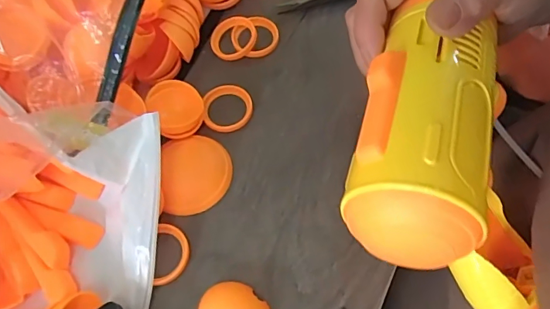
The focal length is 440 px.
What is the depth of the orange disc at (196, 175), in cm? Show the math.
Edges: (195, 135), (195, 214)
Actual size ≈ 5.0 cm
Apparent size = 214 - 135 = 79 px
Distance = focal length * actual size / apparent size = 440 * 5.0 / 79 = 27.8 cm
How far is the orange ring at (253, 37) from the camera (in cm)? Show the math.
Edges: (230, 37), (279, 37)
Actual size ≈ 3.7 cm
Apparent size = 279 - 230 = 49 px
Distance = focal length * actual size / apparent size = 440 * 3.7 / 49 = 33.2 cm
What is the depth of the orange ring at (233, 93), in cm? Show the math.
Edges: (203, 108), (253, 108)
Actual size ≈ 3.4 cm
Apparent size = 253 - 203 = 50 px
Distance = focal length * actual size / apparent size = 440 * 3.4 / 50 = 29.9 cm
